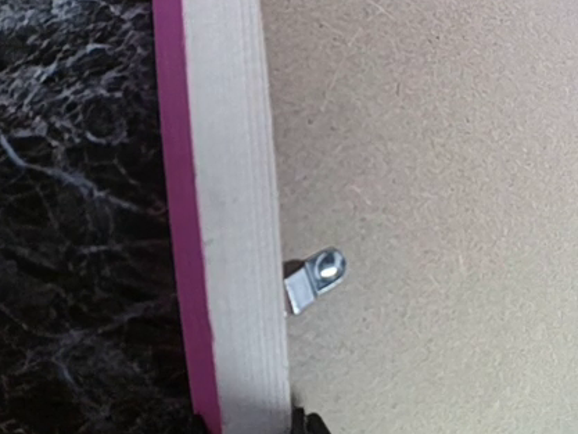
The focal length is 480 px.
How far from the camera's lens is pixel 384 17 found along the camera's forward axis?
0.099m

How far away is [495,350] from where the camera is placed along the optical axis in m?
0.131

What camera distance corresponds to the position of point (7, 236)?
0.075 m

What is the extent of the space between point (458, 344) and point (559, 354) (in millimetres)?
65

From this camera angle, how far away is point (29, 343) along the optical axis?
0.260 feet

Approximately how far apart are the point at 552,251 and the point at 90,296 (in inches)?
5.36

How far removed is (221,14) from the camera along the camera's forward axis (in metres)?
0.077

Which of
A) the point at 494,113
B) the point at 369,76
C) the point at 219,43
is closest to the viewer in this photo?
the point at 219,43

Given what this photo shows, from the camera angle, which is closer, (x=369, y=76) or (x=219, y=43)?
(x=219, y=43)

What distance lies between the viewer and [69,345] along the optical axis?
8.3cm

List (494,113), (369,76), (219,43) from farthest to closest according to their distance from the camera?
(494,113) > (369,76) > (219,43)

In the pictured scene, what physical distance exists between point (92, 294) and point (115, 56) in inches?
1.79

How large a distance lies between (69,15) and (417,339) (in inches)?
4.18

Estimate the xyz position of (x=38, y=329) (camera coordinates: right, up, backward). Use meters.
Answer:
(-0.047, -0.022, -0.080)

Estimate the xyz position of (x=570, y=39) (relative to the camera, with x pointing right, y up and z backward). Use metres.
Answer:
(0.099, 0.058, -0.137)

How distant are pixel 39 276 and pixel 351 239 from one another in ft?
0.207

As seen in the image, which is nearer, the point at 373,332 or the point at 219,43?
the point at 219,43

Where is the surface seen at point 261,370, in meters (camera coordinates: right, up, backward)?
(-0.005, -0.029, -0.087)

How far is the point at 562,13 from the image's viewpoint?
134 millimetres

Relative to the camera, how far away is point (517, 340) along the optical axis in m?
0.137

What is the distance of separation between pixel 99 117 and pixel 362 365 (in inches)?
3.09

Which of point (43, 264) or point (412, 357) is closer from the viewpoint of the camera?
point (43, 264)

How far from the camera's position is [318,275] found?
0.098m
